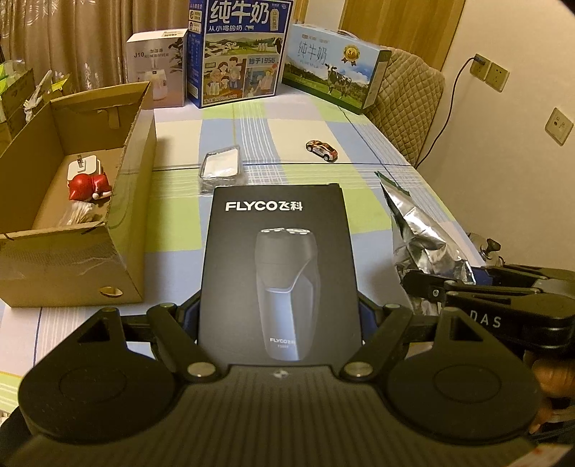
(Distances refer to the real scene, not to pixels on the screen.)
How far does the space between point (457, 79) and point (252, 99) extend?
81.9 cm

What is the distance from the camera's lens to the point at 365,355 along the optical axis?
6.5cm

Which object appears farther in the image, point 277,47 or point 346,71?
point 346,71

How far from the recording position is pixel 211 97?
568 mm

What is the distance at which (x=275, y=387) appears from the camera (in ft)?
0.18

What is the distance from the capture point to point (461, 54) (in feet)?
2.32

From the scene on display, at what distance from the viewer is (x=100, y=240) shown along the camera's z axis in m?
0.17

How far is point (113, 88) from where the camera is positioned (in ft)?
1.14

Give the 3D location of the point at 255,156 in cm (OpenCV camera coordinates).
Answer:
(-4.6, -13.0, 47.7)

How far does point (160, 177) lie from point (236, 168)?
13.1 centimetres

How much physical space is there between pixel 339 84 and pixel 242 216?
0.68m

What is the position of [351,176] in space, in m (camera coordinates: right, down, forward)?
(0.131, -0.095, 0.482)

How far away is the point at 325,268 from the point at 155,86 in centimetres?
60.3

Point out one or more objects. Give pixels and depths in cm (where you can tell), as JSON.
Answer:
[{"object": "toy car", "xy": [321, 150], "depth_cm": 50.2}, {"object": "white plug", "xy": [83, 167], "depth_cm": 34.2}, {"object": "black shaver box", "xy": [278, 266], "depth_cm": 12.5}, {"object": "clear-wrapped packet", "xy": [220, 167]}, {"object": "table", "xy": [359, 179], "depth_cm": 47.9}, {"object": "open cardboard box", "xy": [126, 230], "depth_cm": 22.3}]

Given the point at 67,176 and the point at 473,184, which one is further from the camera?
the point at 473,184

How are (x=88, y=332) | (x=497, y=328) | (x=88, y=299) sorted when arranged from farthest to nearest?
(x=88, y=299), (x=497, y=328), (x=88, y=332)

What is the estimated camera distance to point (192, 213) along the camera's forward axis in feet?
1.19

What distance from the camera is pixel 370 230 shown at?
0.39 metres
